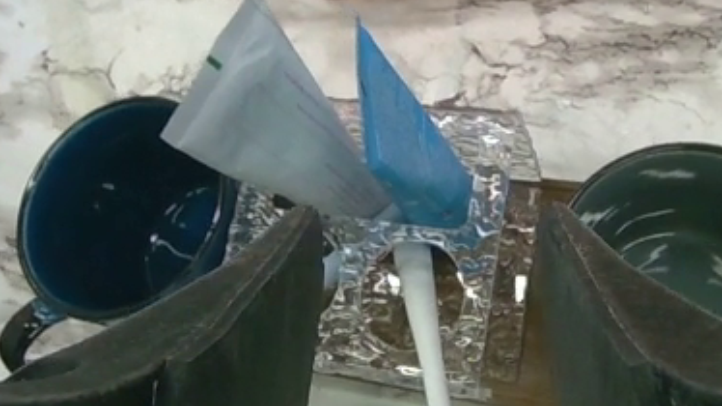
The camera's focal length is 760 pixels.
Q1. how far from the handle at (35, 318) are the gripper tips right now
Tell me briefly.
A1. Approximately 21.0 centimetres.

